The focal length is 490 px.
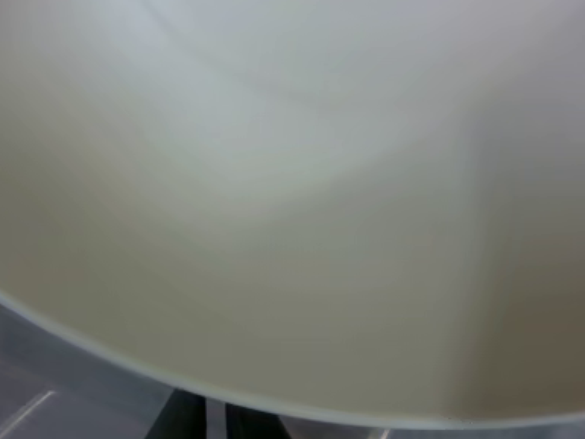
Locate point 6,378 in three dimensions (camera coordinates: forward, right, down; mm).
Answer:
(134, -83, 47)

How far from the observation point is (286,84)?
11.8 cm

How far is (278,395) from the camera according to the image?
0.07 meters

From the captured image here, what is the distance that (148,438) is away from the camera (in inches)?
2.56

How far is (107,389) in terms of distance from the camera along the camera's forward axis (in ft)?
0.44

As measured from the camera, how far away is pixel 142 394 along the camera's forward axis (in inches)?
5.31

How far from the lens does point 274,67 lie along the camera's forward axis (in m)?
0.12

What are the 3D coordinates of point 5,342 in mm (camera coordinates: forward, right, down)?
(131, -82, 35)

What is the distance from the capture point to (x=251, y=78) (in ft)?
0.38

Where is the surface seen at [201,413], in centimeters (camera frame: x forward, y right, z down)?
(7.4, -1.4, 2.9)

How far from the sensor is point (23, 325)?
0.13 metres

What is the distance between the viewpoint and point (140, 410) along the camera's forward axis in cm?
13.6
